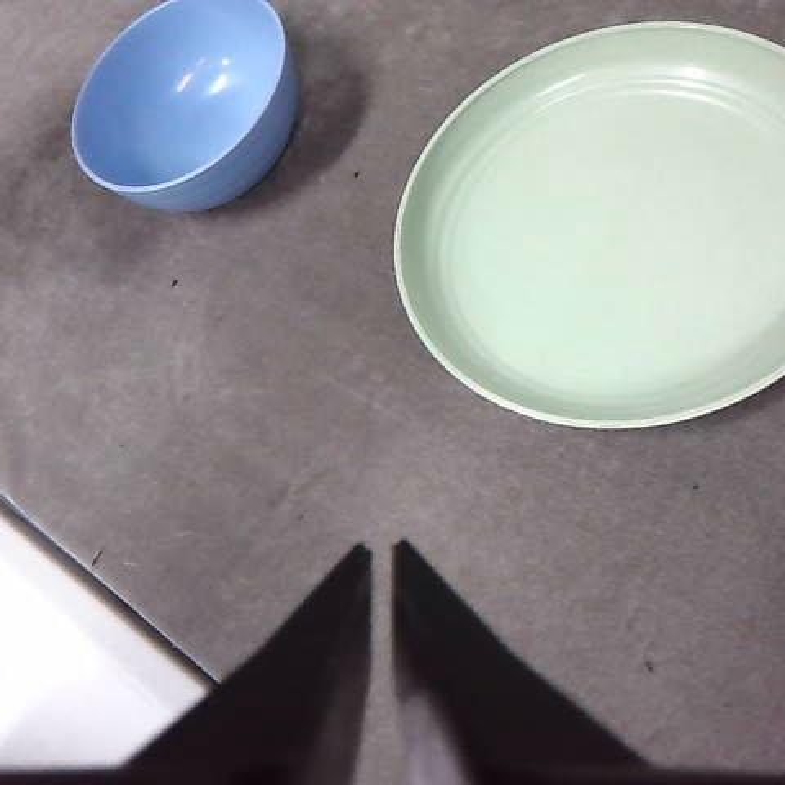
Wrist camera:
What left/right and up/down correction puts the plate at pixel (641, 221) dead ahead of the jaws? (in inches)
4.8 right; 0.8 up
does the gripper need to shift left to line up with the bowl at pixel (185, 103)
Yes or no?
yes
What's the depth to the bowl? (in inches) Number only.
18.4
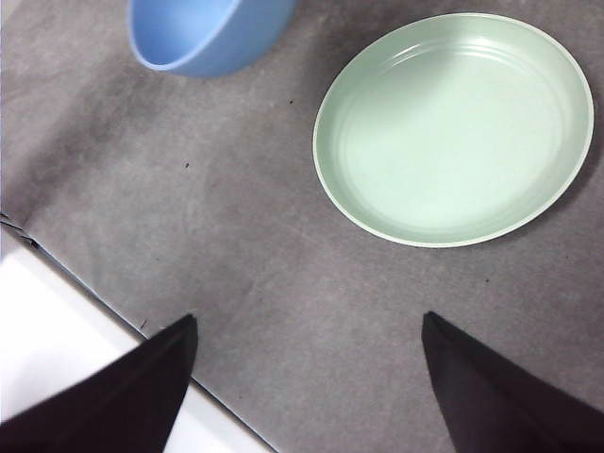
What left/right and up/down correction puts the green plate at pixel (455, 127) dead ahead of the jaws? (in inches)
4.6 right; 0.8 up
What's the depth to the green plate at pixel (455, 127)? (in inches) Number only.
13.5
